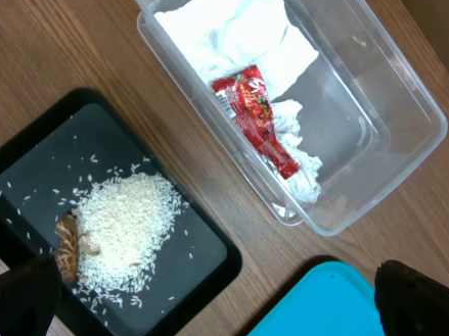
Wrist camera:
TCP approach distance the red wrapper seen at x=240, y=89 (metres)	0.302
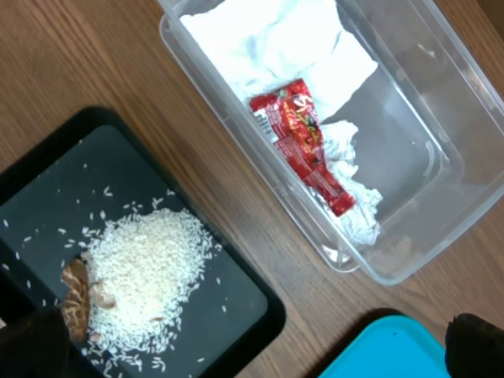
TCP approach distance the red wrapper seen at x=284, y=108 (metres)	0.304
